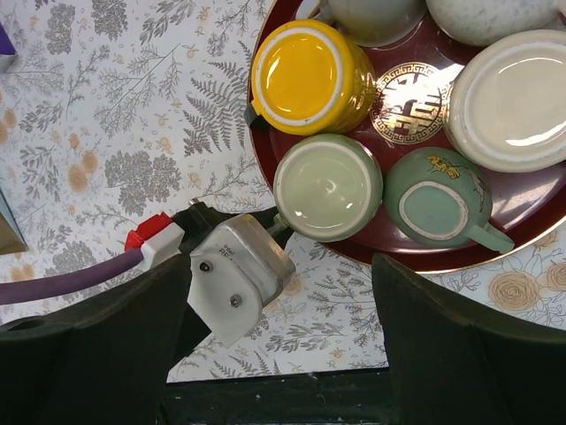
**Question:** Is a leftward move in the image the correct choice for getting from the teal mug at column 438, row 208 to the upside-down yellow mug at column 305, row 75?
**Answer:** Yes.

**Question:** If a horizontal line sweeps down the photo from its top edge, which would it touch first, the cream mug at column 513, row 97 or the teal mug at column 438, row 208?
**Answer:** The cream mug.

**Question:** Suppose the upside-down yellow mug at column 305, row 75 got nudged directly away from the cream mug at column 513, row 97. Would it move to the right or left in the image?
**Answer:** Left.

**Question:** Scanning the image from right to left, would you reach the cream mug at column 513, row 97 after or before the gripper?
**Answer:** Before.

